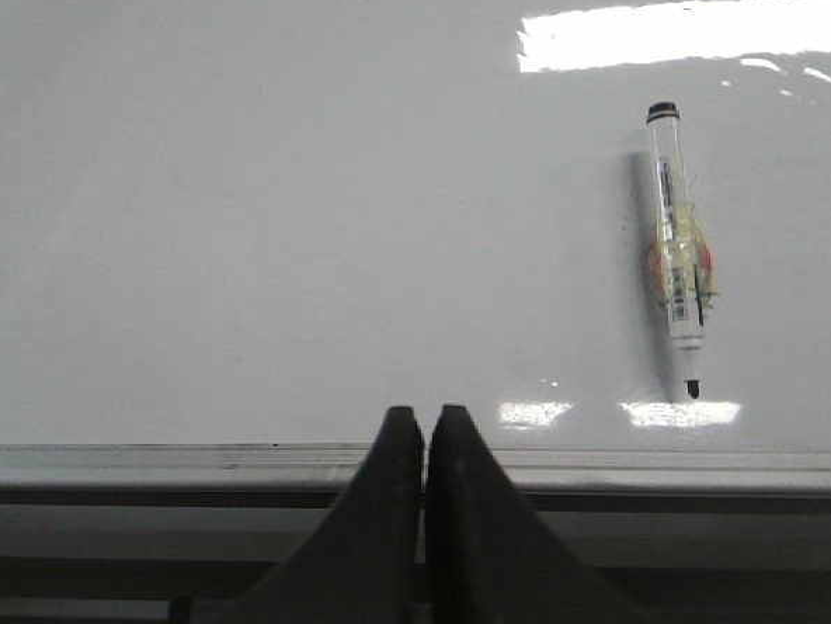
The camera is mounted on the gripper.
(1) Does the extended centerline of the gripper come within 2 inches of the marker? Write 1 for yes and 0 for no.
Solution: 0
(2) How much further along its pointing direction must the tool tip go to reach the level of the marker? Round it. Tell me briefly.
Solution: 8 inches ahead.
